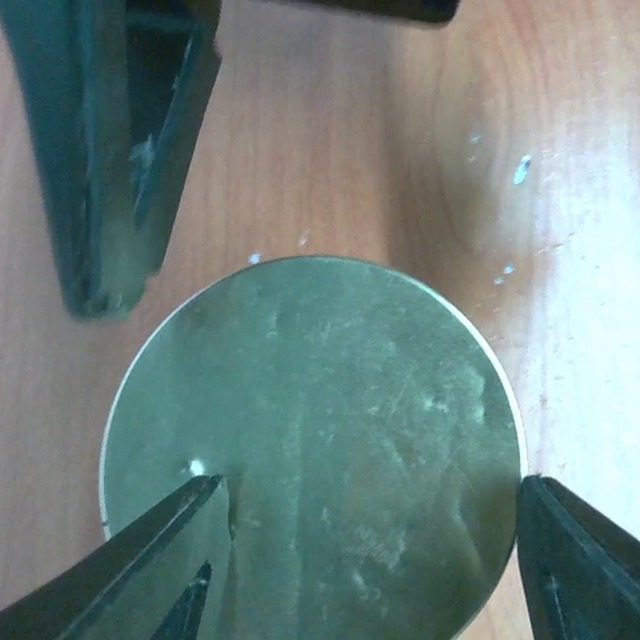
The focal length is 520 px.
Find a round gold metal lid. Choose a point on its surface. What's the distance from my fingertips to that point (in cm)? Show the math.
Where the fingertips would meet: at (374, 510), depth ≈ 9.5 cm
Round gold metal lid: at (310, 440), depth ≈ 9.6 cm
Ahead = object depth − fingertip depth = 9.6 − 9.5 = 0.1 cm
Right of the fingertips ≈ -1.2 cm
Down from the fingertips ≈ -1.3 cm
Distance = √(ahead² + right² + down²) = √(0.1² + (-1.2)² + (-1.3)²) = 1.8 cm
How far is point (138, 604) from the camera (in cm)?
6.3
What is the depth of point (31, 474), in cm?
16.4
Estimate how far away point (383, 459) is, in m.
0.094
